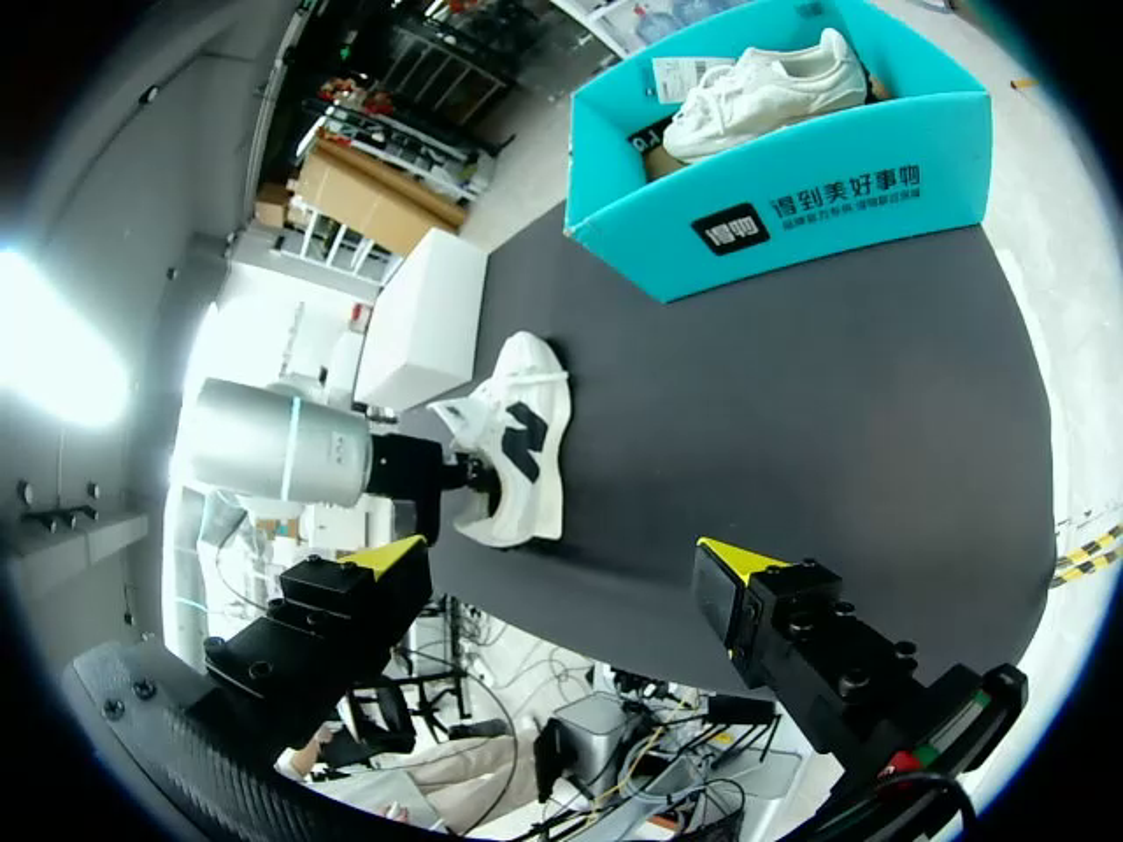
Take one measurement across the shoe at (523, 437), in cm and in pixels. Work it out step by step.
Physical size ~ 13.7 cm
Edges: (454, 448), (563, 432)
Size in pixels = sqrt((563 - 454)**2 + (448 - 432)**2) = 110 px
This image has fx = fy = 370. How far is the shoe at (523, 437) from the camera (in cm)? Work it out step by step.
Distance from the camera = focal length * physical size / size in pixels = 370 * 13.7 / 110 = 46.1 cm
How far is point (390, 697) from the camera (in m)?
1.489
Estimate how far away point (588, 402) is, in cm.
45.7
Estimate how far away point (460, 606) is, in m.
1.878
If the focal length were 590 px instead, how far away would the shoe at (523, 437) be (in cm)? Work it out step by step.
Distance from the camera = focal length * physical size / size in pixels = 590 * 13.7 / 110 = 73.5 cm
